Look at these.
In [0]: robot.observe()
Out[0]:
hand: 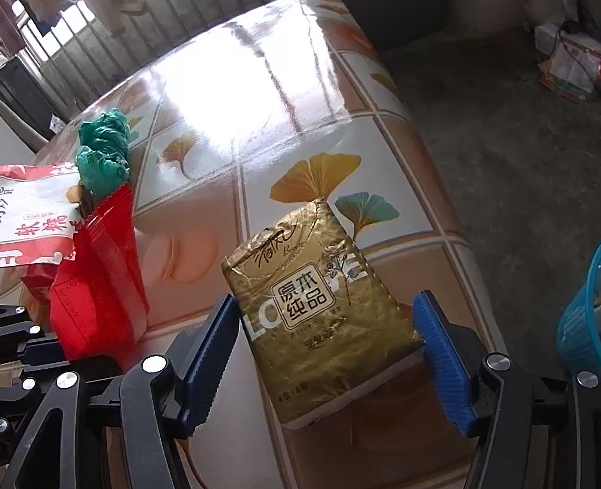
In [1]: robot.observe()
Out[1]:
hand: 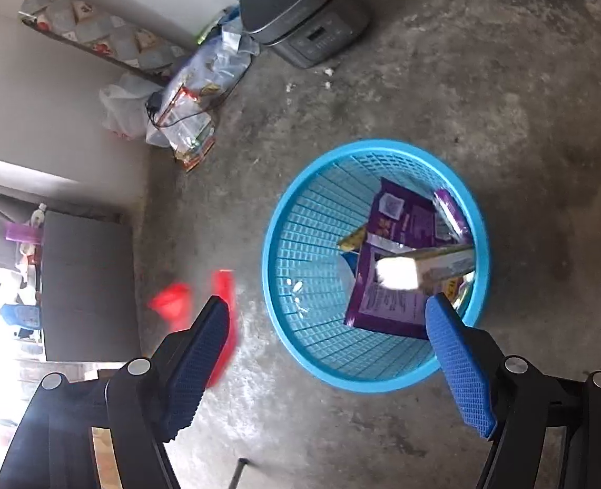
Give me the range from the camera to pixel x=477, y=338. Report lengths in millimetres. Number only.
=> 84
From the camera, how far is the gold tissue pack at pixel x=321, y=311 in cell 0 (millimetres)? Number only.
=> 104
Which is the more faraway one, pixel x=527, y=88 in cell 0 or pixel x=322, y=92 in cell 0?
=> pixel x=527, y=88 in cell 0
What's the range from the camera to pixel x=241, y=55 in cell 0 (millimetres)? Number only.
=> 305
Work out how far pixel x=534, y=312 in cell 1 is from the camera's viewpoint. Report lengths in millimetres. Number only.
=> 351
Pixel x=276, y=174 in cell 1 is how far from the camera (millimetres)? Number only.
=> 695
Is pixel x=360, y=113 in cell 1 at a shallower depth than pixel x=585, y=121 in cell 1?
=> No
